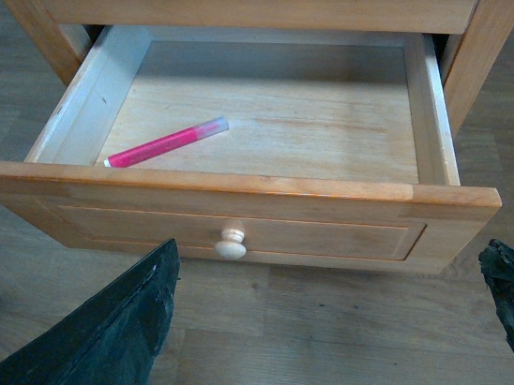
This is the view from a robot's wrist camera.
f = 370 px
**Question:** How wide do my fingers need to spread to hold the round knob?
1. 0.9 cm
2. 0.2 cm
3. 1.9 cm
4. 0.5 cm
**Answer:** 3.

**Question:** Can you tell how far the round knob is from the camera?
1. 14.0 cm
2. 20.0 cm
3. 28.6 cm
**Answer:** 3.

